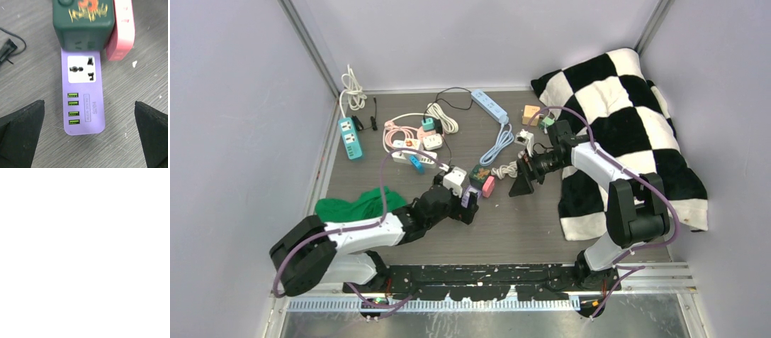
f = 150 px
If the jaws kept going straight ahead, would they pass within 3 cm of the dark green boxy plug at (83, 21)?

nope

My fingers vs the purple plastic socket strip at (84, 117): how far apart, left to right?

0.6 cm to the left

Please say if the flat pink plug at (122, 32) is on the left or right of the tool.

right

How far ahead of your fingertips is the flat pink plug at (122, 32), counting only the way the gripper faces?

4.7 cm

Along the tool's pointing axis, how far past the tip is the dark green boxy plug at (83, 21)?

4.8 cm

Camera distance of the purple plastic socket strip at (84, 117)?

18.0 cm

